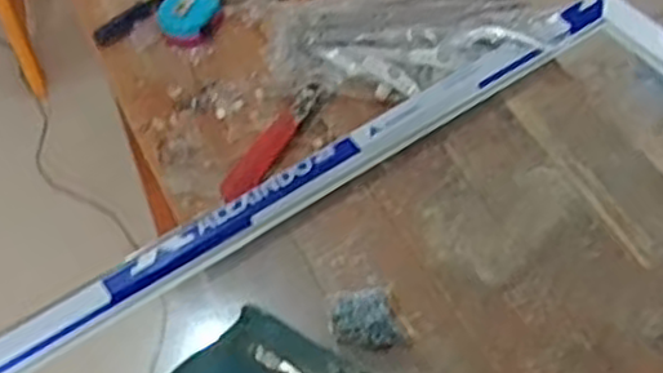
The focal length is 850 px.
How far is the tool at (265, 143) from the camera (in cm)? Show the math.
Opposite edges: (318, 87), (224, 201)
True size across the view ≈ 16.1 cm
Size in the image = √((318 − 224)² + (201 − 87)²) = 148 px
Depth = focal length × true size / size in the image = 850 × 16.1 / 148 = 92.5 cm
